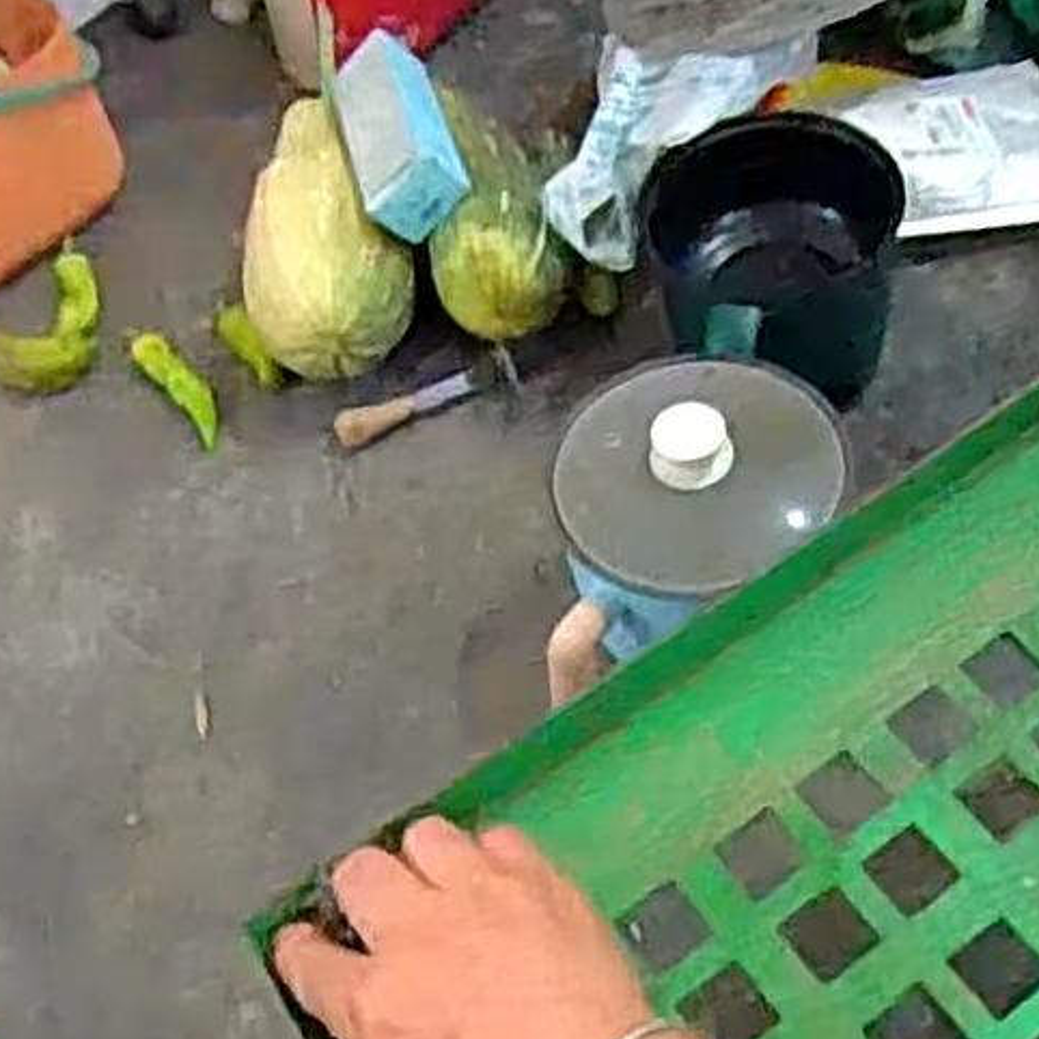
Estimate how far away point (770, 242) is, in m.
0.872
